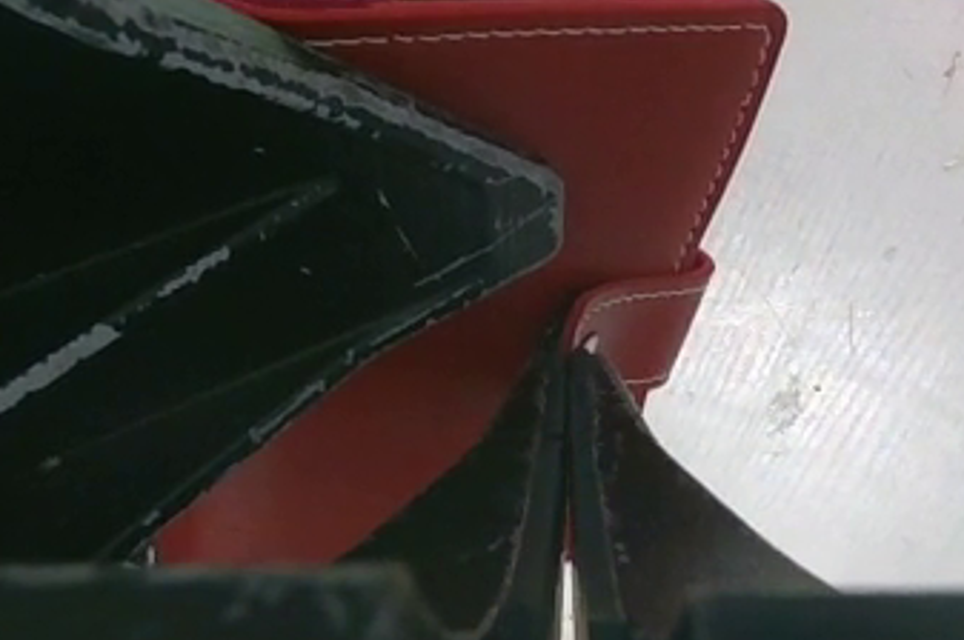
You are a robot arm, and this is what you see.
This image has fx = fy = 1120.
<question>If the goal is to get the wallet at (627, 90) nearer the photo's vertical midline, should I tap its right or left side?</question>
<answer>right</answer>
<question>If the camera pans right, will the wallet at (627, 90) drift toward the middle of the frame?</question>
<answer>yes</answer>
